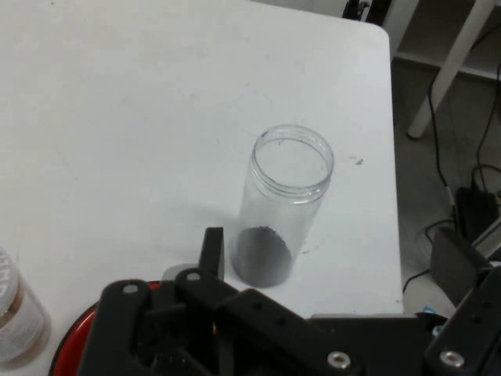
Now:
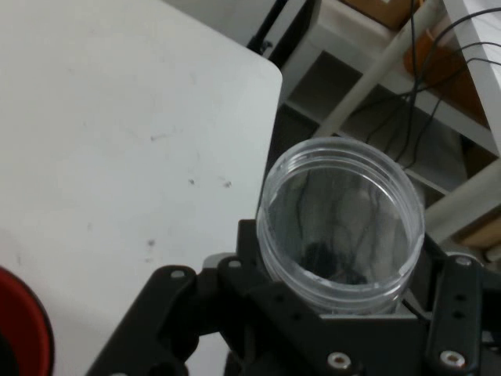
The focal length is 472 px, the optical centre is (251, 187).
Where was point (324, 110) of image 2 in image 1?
[441, 50]
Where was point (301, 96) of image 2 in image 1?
[412, 43]
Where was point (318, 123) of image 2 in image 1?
[438, 66]
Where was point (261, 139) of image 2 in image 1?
[382, 106]
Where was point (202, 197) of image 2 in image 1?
[338, 181]
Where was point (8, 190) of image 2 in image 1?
[174, 217]
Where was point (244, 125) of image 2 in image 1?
[361, 98]
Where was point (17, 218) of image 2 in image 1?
[187, 239]
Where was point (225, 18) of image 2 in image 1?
out of view
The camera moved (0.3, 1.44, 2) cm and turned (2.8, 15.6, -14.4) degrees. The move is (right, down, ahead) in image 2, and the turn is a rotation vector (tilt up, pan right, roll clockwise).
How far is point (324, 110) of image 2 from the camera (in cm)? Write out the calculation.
Same point in image 1: (441, 50)
Lens distortion: small
Corrected for the turn = (441, 50) rotated by (-2.8, -15.6, 14.4) degrees = (326, 115)
Parallax in y = 115 - 110 = 5 px, too small to triangulate
Estimated depth ~ 131.4 cm
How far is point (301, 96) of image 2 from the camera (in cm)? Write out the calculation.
Same point in image 1: (412, 43)
Lens distortion: small
Corrected for the turn = (412, 43) rotated by (-2.8, -15.6, 14.4) degrees = (303, 101)
Parallax in y = 101 - 96 = 5 px, too small to triangulate
Estimated depth ~ 129.9 cm
